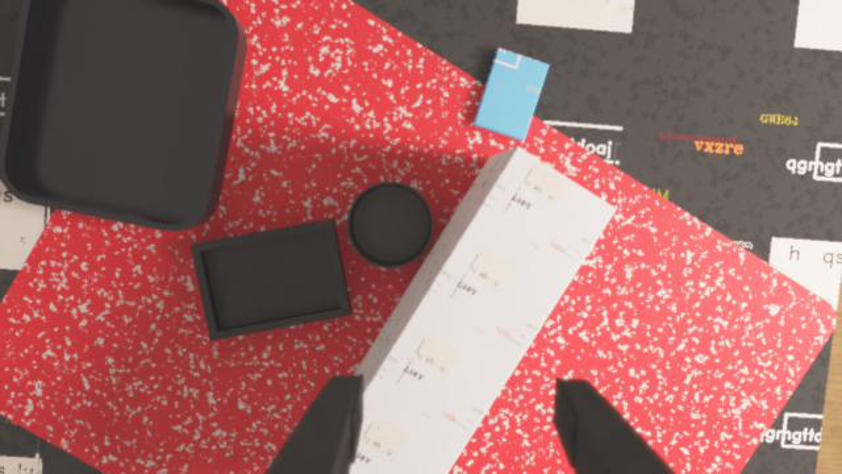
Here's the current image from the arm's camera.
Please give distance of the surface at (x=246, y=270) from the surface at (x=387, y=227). 9.7 cm
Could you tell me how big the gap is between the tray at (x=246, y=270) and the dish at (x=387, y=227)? 0.9 cm
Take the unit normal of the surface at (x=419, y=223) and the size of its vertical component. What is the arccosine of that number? 0 deg
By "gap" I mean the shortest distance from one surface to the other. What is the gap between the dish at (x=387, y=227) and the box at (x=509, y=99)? 5.8 cm
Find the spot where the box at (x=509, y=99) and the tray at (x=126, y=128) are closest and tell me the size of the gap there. 15.3 cm
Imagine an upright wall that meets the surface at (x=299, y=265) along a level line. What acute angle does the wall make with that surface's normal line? 0 deg
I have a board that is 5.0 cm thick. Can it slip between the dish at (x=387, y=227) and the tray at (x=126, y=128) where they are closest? yep
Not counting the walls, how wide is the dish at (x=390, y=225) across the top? 5.2 cm
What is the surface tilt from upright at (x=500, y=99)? 90 deg
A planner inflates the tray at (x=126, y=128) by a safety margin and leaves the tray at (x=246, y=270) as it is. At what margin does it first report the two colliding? 1.0 cm
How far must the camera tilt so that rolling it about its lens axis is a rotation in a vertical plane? 86 deg
